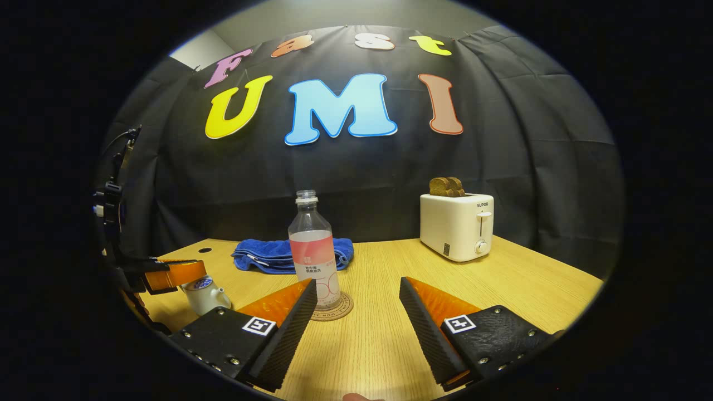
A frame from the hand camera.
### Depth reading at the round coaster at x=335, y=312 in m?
roughly 0.212 meters

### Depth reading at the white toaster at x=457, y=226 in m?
roughly 0.314 meters

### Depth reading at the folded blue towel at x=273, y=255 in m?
roughly 0.351 meters

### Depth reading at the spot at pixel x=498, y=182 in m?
roughly 0.489 meters

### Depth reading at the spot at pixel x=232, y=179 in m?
roughly 0.502 meters

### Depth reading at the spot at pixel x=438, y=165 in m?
roughly 0.498 meters

